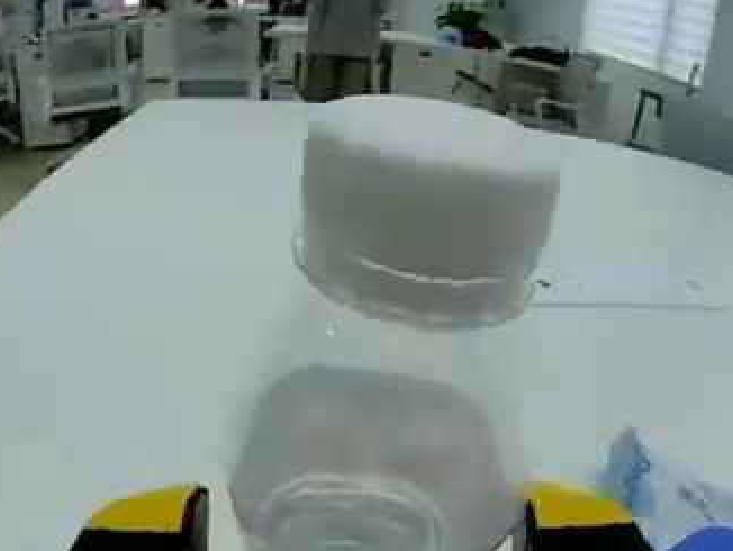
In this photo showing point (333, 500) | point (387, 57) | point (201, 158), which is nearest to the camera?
point (333, 500)

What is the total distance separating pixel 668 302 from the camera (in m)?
0.376

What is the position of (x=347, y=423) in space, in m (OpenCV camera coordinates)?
(-0.003, 0.020, 0.063)

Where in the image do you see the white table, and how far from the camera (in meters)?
(75, 327), 0.271 meters

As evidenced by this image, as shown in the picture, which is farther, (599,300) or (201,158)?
(201,158)

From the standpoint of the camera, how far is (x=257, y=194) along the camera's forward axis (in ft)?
1.522

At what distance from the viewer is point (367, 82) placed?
273.8 cm

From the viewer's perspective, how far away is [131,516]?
83 millimetres

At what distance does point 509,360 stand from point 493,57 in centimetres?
325.3

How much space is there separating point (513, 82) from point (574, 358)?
3.329m

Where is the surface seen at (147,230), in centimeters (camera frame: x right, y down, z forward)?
(-19.2, -4.0, 38.6)

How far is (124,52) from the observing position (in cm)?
225.0

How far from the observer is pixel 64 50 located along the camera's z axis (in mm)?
2098

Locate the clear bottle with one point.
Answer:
[378, 421]

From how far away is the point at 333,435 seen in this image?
6.3 cm

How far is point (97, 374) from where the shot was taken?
24.0 cm

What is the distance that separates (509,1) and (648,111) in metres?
3.473

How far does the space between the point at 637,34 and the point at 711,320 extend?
12.730 feet
